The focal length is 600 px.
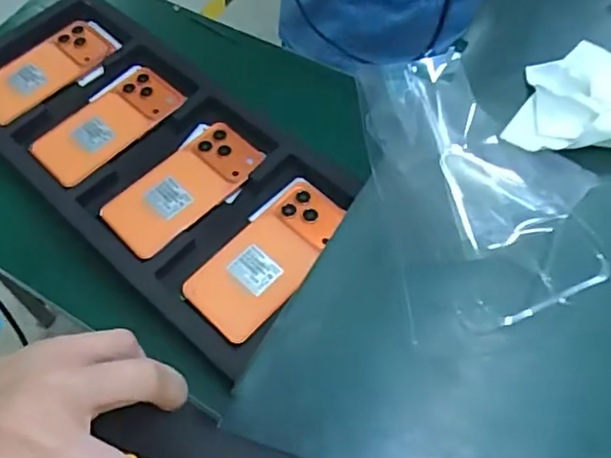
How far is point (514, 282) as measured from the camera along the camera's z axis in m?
0.310

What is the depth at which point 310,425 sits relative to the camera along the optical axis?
11.11 inches

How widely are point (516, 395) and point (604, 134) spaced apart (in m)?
0.147

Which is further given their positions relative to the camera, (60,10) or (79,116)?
(60,10)

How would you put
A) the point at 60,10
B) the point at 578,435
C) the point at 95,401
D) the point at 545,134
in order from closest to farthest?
the point at 95,401
the point at 578,435
the point at 545,134
the point at 60,10

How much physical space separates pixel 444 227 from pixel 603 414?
0.105 m

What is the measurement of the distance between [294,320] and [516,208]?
0.427 feet

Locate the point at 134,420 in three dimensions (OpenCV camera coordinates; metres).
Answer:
(-0.069, 0.077, 0.243)

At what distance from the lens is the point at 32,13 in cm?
68.4

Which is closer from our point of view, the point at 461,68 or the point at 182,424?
the point at 182,424

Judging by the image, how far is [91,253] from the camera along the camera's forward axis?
537mm

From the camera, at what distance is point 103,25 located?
673mm

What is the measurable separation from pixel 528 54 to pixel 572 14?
51 millimetres

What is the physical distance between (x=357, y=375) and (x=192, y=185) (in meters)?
0.336

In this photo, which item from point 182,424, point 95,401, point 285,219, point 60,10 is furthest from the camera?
point 60,10

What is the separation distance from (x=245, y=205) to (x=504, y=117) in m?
0.288

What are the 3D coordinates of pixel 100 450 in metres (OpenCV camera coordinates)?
(-0.074, 0.079, 0.215)

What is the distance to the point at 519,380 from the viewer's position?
11.61 inches

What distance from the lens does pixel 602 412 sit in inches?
11.43

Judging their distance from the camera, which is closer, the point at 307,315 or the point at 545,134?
the point at 307,315

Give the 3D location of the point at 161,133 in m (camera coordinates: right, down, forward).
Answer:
(-0.153, -0.101, 0.613)

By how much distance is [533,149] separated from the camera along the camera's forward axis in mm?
356

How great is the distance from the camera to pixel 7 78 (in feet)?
2.037
